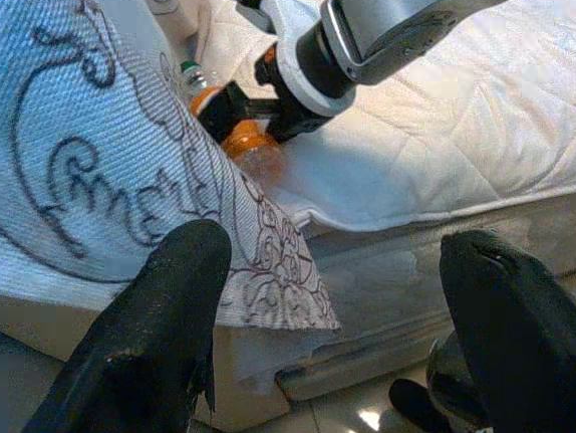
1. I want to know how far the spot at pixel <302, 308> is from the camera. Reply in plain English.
Roughly 8.9 inches.
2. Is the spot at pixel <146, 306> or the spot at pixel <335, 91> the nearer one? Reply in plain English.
The spot at pixel <146, 306> is nearer the lens.
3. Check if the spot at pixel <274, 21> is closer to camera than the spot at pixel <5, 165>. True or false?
false
